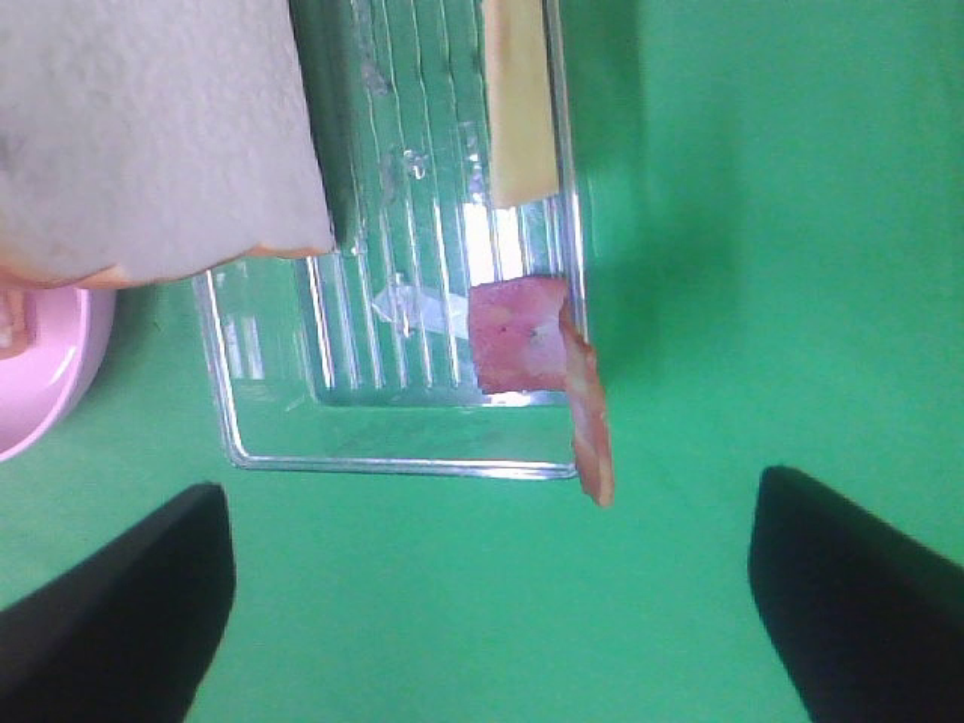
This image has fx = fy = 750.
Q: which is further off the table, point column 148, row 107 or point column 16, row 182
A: point column 16, row 182
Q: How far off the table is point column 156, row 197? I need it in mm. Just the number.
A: 85
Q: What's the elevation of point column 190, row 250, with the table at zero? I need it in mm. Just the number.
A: 78
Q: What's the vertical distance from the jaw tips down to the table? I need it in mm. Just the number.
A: 160
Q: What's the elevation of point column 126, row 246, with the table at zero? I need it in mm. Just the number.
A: 97
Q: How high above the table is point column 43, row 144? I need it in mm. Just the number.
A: 112
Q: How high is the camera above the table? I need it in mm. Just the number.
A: 264
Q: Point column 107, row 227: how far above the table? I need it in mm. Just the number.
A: 101
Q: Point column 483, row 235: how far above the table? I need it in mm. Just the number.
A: 0
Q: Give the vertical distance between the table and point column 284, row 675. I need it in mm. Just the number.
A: 0
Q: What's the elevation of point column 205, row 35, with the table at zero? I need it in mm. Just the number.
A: 56
